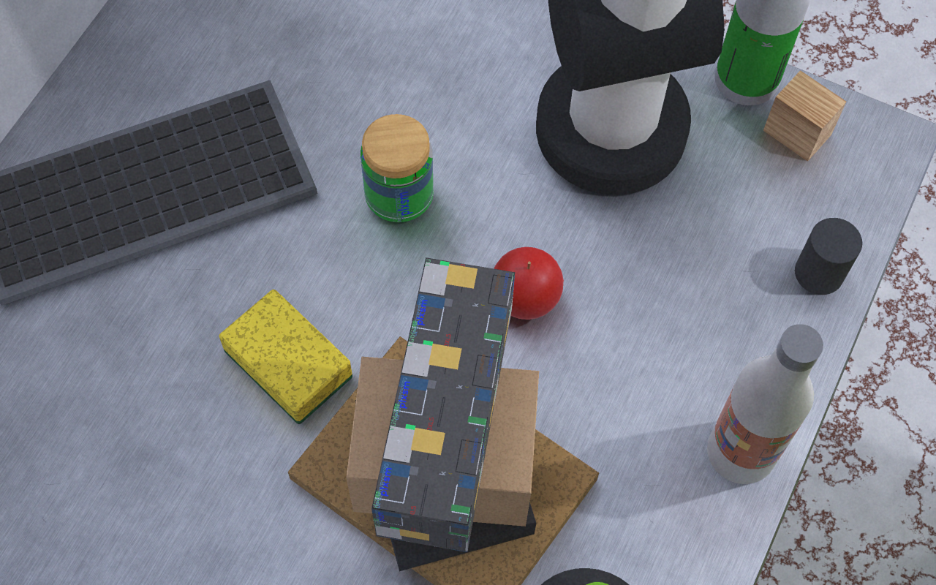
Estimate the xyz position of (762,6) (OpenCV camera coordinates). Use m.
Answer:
(0.259, -0.251, 1.243)

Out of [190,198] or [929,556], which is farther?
[929,556]

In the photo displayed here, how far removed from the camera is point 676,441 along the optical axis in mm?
1218

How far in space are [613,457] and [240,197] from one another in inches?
16.28

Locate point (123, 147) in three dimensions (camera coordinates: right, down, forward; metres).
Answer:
(-0.322, -0.136, 1.320)

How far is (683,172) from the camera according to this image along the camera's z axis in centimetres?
133.4

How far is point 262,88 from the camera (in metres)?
1.349

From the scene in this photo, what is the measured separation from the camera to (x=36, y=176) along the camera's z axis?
4.293 ft

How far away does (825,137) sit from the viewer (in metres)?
1.338

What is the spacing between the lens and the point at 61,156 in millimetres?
1315

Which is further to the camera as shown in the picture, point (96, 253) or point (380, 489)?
point (96, 253)

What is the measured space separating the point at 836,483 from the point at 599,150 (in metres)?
0.874

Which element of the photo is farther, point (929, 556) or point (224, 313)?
point (929, 556)

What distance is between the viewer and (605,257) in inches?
50.96

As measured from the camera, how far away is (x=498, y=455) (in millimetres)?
1061

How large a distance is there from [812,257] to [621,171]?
18.8 centimetres

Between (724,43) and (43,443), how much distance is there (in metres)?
0.717
